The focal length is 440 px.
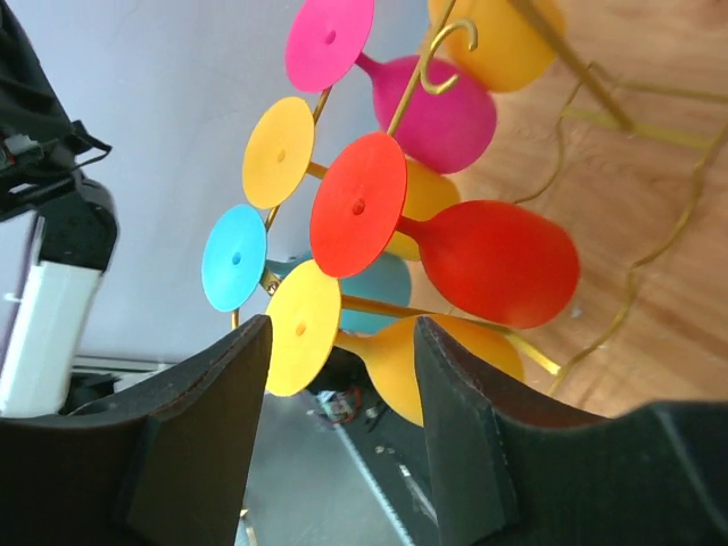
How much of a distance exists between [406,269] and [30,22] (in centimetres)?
57.2

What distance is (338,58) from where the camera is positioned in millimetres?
268

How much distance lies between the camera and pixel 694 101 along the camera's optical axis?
1.378 ft

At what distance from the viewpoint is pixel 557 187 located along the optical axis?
508 millimetres

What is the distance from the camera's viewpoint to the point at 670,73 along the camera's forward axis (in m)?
0.44

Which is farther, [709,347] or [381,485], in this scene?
[381,485]

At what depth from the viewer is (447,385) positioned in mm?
97

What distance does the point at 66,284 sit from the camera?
1.339 feet

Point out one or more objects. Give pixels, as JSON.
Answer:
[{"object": "red glass", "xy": [499, 262]}]

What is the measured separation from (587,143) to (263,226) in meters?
0.39

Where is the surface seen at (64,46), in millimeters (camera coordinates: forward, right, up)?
(578, -391, 296)

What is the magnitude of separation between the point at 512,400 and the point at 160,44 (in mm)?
723

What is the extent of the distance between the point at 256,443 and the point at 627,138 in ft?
2.60

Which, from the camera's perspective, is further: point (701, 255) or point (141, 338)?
point (141, 338)

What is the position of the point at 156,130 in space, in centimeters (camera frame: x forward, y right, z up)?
(68.1, -31.6, 21.7)

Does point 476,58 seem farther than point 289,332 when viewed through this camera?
Yes

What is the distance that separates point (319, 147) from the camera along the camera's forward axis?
2.706 feet

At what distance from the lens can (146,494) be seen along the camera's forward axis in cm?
6.4
